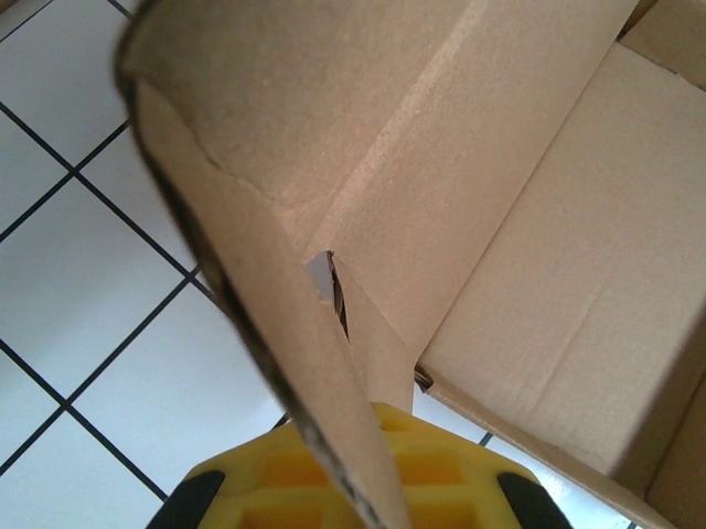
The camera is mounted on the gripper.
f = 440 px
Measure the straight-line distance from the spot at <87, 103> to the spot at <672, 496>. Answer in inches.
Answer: 17.0 in
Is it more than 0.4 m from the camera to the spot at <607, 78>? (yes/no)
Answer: No
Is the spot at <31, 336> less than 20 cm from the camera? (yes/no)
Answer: No
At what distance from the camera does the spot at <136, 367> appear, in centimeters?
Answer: 25.5 cm
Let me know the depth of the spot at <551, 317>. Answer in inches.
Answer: 11.0 in
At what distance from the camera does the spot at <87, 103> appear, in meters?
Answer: 0.279 m
